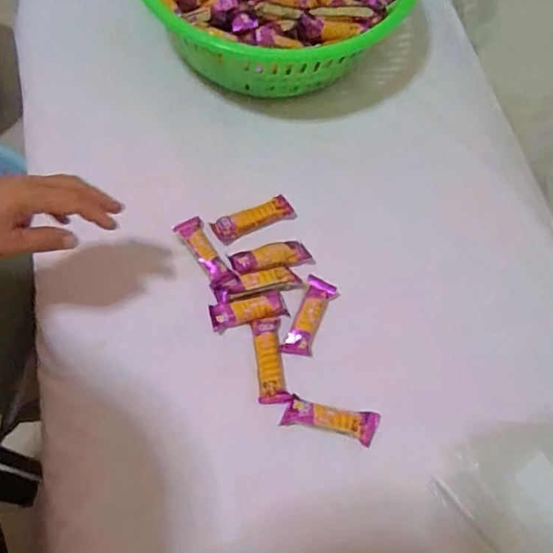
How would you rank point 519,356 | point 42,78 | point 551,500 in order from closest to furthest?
point 551,500 → point 519,356 → point 42,78

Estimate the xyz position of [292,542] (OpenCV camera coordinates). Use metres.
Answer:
(0.014, 0.246, 0.464)

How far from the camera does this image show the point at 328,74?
641mm

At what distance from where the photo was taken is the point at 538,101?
2.147 ft

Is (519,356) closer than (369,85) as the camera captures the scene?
Yes

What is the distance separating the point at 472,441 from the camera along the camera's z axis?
1.644ft

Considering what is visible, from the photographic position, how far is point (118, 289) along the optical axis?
0.55 meters

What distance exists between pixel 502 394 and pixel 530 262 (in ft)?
0.54

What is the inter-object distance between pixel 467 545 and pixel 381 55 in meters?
0.60

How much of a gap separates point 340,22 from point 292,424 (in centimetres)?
46.5

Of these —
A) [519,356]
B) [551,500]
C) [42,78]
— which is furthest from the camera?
[42,78]

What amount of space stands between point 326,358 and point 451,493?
17.3 centimetres

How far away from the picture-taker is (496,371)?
0.54m

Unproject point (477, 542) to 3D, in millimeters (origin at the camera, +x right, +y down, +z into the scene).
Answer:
(177, 238, 458)

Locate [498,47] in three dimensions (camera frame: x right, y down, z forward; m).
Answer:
(0.285, -0.294, 0.723)

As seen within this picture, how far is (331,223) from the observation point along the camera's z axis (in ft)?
2.01

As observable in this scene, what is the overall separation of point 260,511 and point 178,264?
0.28 meters

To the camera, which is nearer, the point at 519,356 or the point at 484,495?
the point at 484,495

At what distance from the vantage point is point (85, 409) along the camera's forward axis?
1.634 feet

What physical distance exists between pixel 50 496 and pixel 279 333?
0.887 ft

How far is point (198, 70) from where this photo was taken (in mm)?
660

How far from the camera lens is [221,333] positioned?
0.54 m

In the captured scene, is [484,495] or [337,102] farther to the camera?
[337,102]
